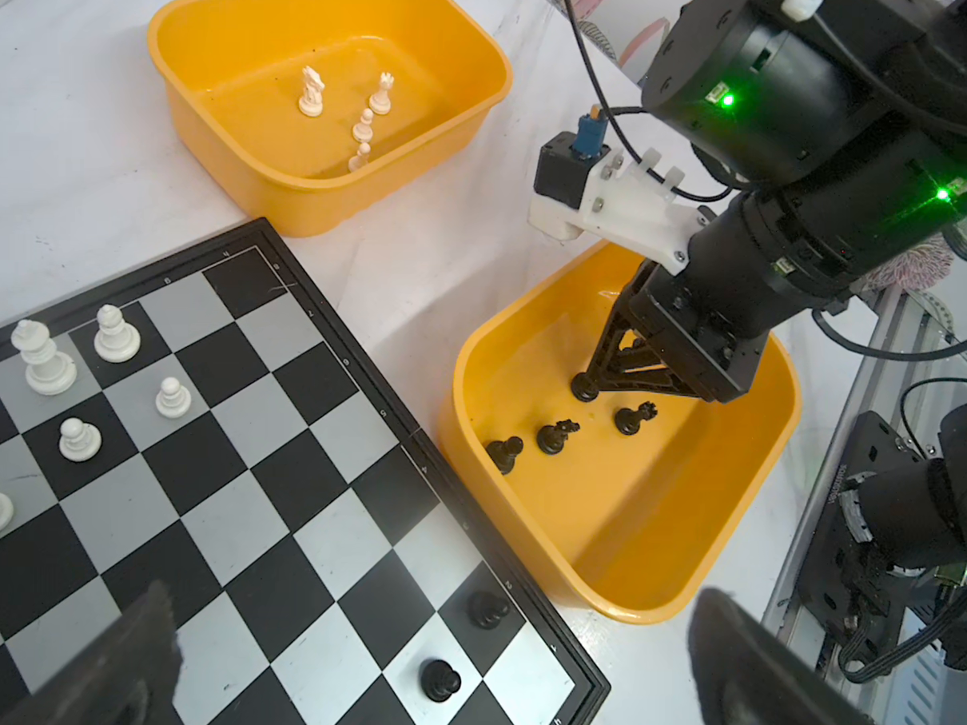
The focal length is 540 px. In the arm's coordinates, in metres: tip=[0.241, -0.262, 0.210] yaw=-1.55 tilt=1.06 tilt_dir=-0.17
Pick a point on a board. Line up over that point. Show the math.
Board: at (291, 504)
Spot straight below the gripper: (302, 659)
Offset right in the picture ≈ -0.013 m
Offset up in the picture ≈ 0.061 m
Picture right, in the arm's axes = (cos(yaw), sin(yaw)) = (cos(-1.55), sin(-1.55)) = (0.021, -1.000)
Picture up, in the arm's axes = (-sin(yaw), cos(yaw)) = (1.000, 0.021)
Move = offset right · picture right + offset up · picture up = -0.013 · (0.021, -1.000) + 0.061 · (1.000, 0.021) = (0.061, 0.014) m
Goal = tip + move = (0.241, -0.262) + (0.061, 0.014) = (0.302, -0.248) m
Length of the move = √(0.061² + 0.014²) = 0.063 m
Lined up before the move (within 0.02 m)? 0.063 ≥ 0.02, so no
